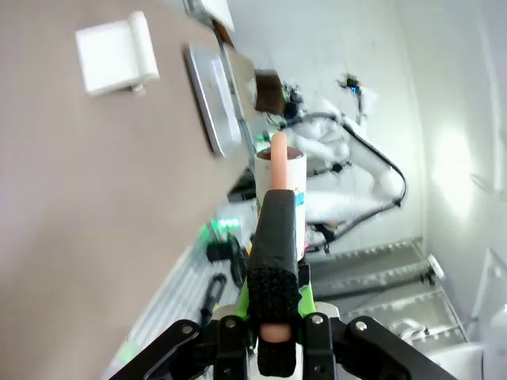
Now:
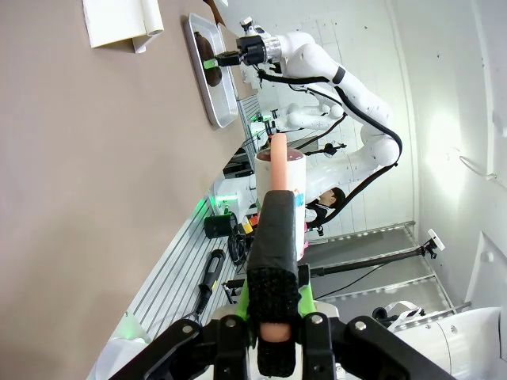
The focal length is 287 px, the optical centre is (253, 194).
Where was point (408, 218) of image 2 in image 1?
[416, 234]
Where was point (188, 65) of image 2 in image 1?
[188, 95]
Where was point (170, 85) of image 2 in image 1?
[170, 120]
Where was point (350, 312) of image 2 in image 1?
hidden
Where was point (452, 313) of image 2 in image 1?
[459, 328]
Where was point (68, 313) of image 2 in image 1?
[72, 349]
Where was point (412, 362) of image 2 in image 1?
on the gripper
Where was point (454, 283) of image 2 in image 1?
[461, 299]
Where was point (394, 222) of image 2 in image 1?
[402, 237]
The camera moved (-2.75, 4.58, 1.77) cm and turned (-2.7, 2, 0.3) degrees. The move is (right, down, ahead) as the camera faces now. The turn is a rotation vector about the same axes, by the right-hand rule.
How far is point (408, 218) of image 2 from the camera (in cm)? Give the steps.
Match in image 1: (416, 234)
Lens distortion: too large to triangulate
Estimated depth ≈ 416.7 cm
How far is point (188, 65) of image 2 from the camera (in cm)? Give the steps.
Match in image 1: (188, 95)
Lens distortion: too large to triangulate
Estimated depth ≈ 69.2 cm
